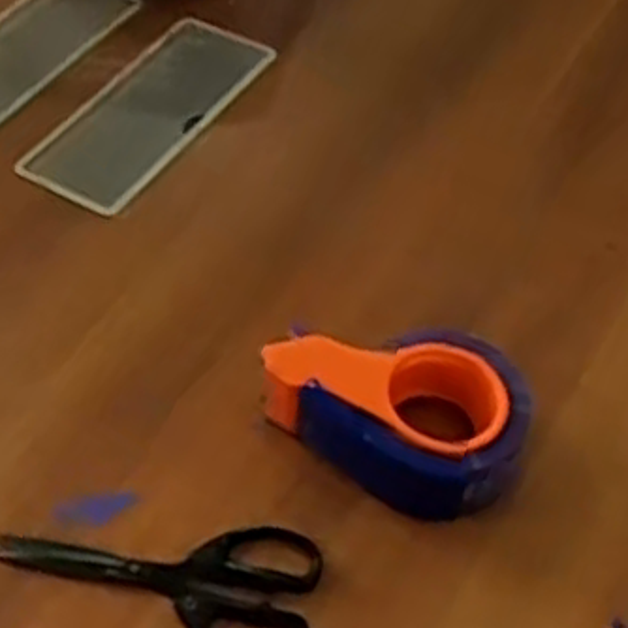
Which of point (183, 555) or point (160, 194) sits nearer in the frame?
point (183, 555)

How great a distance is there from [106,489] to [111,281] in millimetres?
219

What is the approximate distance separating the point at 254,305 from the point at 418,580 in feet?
1.159

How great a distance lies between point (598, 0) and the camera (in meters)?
1.267

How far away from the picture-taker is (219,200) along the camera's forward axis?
97.0 cm

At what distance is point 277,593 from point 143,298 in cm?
32.5

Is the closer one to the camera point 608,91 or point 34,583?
point 34,583

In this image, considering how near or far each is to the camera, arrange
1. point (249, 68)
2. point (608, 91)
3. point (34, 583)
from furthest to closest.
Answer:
1. point (608, 91)
2. point (249, 68)
3. point (34, 583)

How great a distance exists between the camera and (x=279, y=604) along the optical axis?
67.8 cm

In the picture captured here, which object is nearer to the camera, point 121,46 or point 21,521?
point 21,521

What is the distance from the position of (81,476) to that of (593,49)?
887 millimetres

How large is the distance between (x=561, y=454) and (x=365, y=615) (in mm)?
171

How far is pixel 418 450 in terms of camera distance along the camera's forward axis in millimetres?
700

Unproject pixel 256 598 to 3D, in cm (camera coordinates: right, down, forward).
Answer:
(-3.4, 16.6, 67.9)

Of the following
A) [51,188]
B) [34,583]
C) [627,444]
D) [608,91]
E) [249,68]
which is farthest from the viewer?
[608,91]

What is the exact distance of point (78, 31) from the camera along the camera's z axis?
3.548 ft

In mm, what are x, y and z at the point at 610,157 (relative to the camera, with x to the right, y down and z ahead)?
(397, -212, 1554)

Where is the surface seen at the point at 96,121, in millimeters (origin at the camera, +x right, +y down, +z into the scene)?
(-170, -151, 881)

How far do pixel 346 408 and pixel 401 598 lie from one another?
0.378ft

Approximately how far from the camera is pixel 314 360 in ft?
2.335

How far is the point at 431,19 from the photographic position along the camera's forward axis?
1.329 meters

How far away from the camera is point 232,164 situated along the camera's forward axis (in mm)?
981

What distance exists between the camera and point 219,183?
97.3cm
